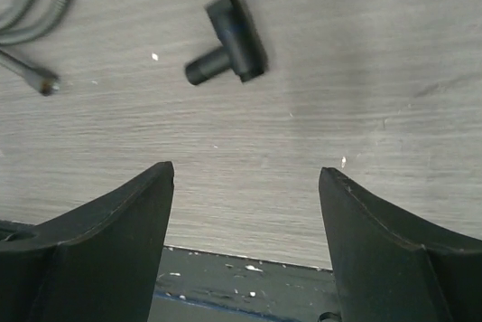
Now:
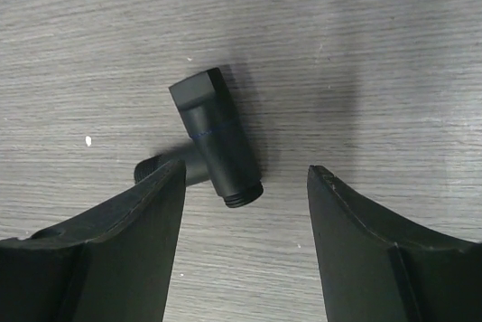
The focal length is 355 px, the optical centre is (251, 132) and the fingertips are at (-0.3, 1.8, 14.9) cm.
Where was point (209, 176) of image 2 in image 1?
[230, 63]
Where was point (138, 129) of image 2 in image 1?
[186, 44]
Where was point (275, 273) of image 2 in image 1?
[276, 137]
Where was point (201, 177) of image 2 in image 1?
[225, 65]
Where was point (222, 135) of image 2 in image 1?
[237, 33]
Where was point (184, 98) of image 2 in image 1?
[214, 12]
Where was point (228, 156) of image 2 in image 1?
[241, 46]
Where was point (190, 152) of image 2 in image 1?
[218, 51]
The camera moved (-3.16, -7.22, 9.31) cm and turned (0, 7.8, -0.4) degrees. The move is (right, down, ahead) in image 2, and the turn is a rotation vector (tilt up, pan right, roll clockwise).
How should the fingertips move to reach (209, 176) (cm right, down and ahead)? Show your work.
Match in image 1: (230, 63)
Lens distortion: small
Corrected for the turn = (230, 63) rotated by (0, -7.8, 0.4) degrees = (181, 61)
Shift in y = 61 − 176 = -115 px
Pixels from centre = 61 − 132 = -71 px
Depth = (focal length × move down − pixels from centre × move ahead) / shift = (355 × (-7.22) − (-71) × 9.31) / (-115) = (-2563.1 − (-661.01)) / (-115) = -1902.09 / (-115) = 16.5 cm
Right of the camera = (x − centre x) × depth / focal length = (209 − 251) × 16.5 / 355 = -2.0 cm
Down from the camera = (y − centre y) × depth / focal length = (176 − 132) × 16.5 / 355 = 2.0 cm
From the fingertips = (right, down, depth) − fingertips = (-2.0, 2.0, 16.5) − (-0.3, 1.8, 14.9) = (-1.7, 0.2, 1.6) cm
Would the fingertips close on that exact spot? maybe
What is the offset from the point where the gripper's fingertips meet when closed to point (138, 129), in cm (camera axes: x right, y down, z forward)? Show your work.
Match in image 1: (186, 44)
Lens distortion: small
Corrected for the turn = (186, 44) rotated by (0, -7.8, 0.4) degrees = (135, 40)
Shift in y = 40 − 129 = -89 px
Pixels from centre = 40 − 132 = -92 px
Depth = (focal length × move down − pixels from centre × move ahead) / shift = (355 × (-7.22) − (-92) × 9.31) / (-89) = (-2563.1 − (-856.52)) / (-89) = -1706.58 / (-89) = 19.2 cm
Right of the camera = (x − centre x) × depth / focal length = (138 − 251) × 19.2 / 355 = -6.1 cm
Down from the camera = (y − centre y) × depth / focal length = (129 − 132) × 19.2 / 355 = -0.2 cm
From the fingertips = (right, down, depth) − fingertips = (-6.1, -0.2, 19.2) − (-0.3, 1.8, 14.9) = (-5.8, -2.0, 4.3) cm
Would the fingertips close on that exact spot? no
